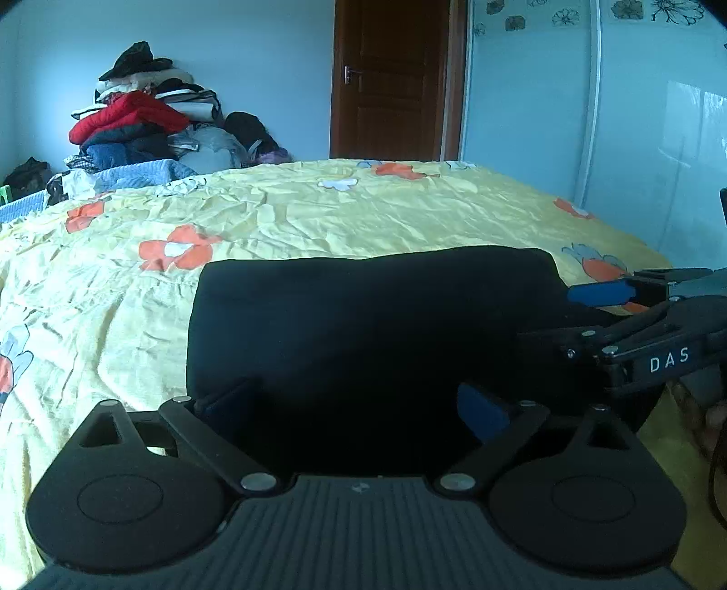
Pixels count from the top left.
The spot at pixel <159, 257> and the spot at pixel <166, 131>: which one is nearer to the camera?
Answer:
The spot at pixel <159, 257>
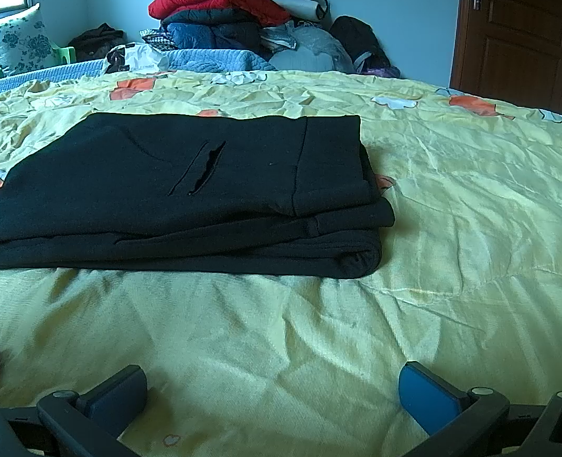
The spot at pixel <105, 18> and the spot at pixel <35, 131>: which one is nearer to the camera?
Answer:
The spot at pixel <35, 131>
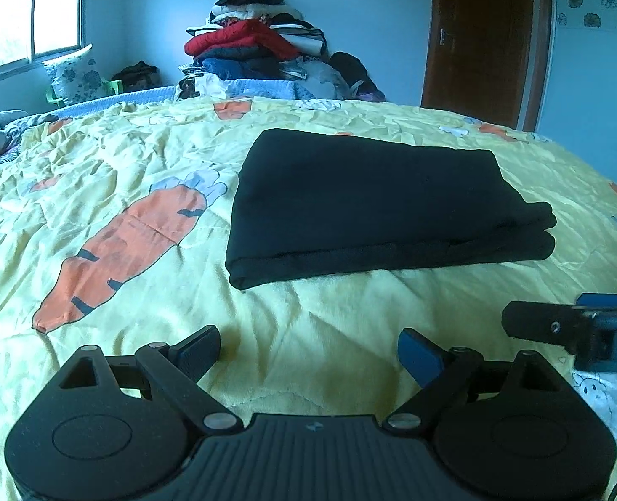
The spot at pixel <144, 105> and the spot at pixel <121, 47>: which one is nearer to the camera?
Answer:
The spot at pixel <144, 105>
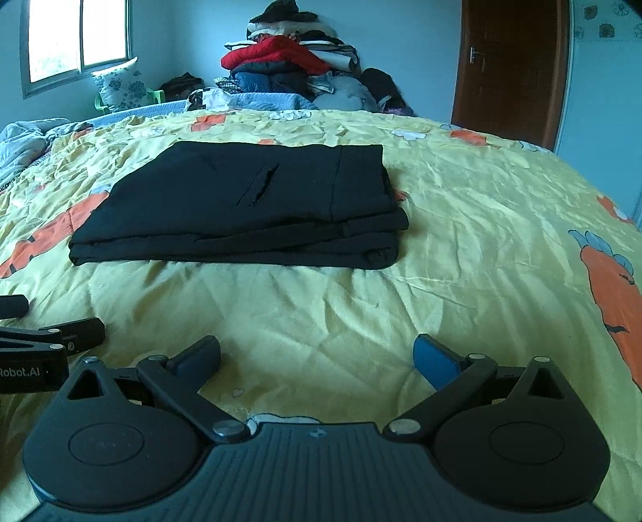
The spot at pixel <93, 335> and the spot at pixel <111, 128>: which one is nearer to the camera?
Answer:
The spot at pixel <93, 335>
